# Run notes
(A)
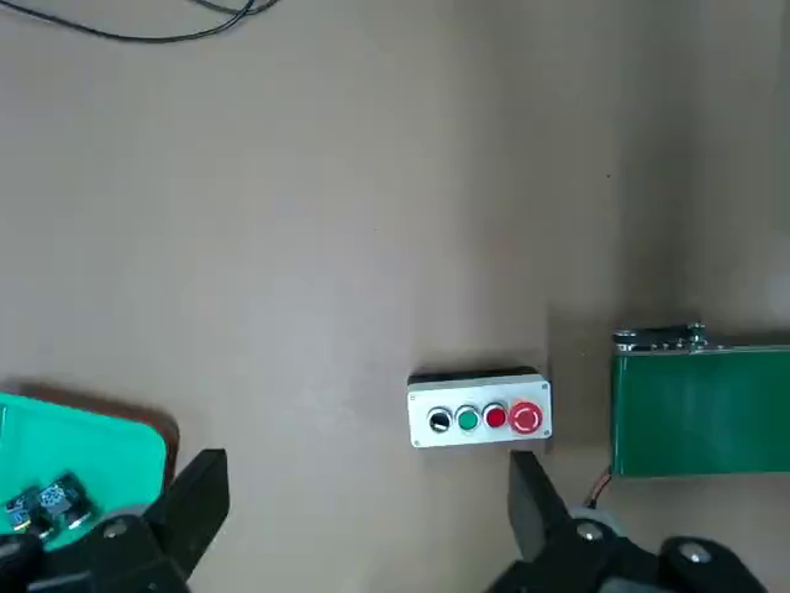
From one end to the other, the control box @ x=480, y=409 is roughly 172 millimetres.
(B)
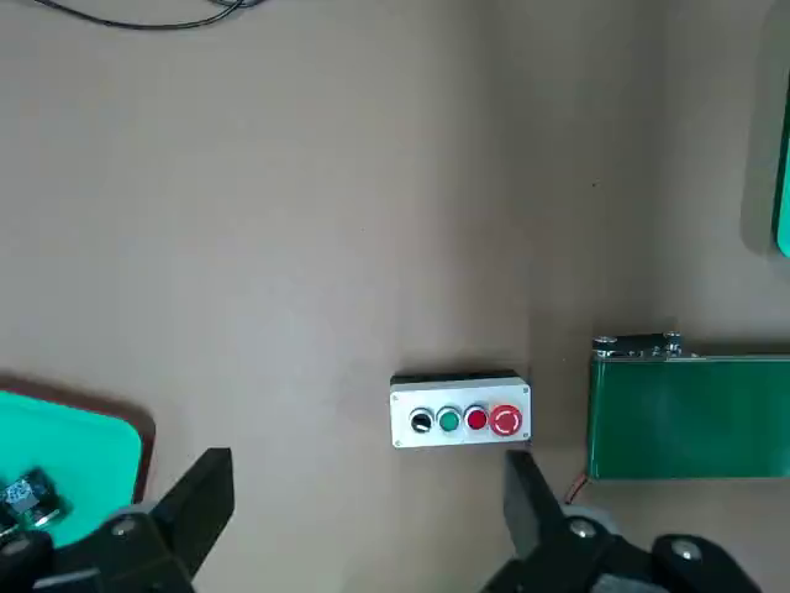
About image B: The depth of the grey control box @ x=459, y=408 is 577 millimetres.
